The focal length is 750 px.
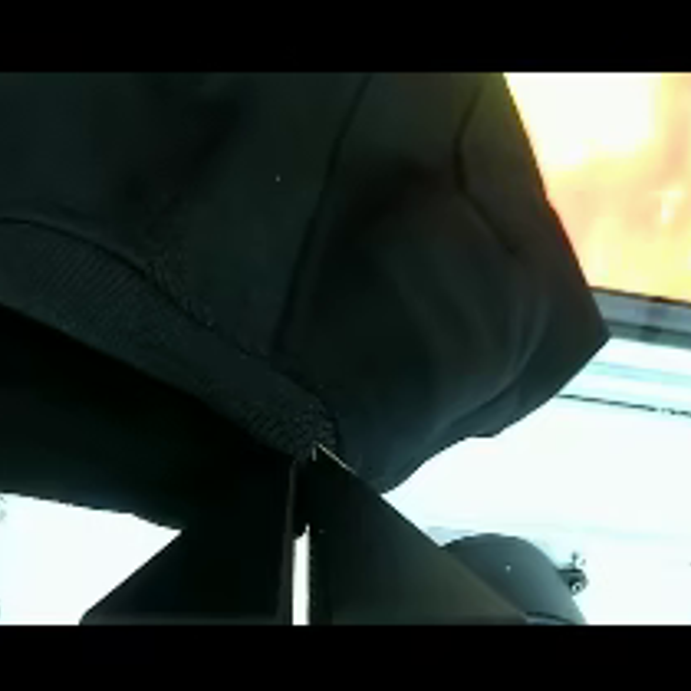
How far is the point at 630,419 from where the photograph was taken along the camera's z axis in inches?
17.57

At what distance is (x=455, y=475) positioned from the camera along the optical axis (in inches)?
17.60

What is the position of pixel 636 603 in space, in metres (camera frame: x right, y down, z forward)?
(0.186, 0.166, 0.490)

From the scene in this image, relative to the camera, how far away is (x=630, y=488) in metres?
0.46

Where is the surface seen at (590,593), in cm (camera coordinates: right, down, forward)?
(15.5, 15.8, 48.2)

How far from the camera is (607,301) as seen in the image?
1.385 ft

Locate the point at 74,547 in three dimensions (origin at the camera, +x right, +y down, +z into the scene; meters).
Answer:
(-0.163, 0.122, 0.439)

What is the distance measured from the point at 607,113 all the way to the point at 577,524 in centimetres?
23.7

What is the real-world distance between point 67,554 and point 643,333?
1.173 ft

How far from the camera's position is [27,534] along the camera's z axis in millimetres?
434

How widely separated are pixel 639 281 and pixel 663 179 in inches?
2.09

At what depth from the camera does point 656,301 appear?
42.5 centimetres

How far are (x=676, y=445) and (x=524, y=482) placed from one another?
90 millimetres

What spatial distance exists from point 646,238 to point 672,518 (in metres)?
0.18

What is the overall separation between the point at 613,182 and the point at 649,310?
76 millimetres

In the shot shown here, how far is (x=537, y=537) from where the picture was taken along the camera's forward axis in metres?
0.47

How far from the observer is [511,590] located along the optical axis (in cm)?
40.3

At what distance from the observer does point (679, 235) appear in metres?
0.41
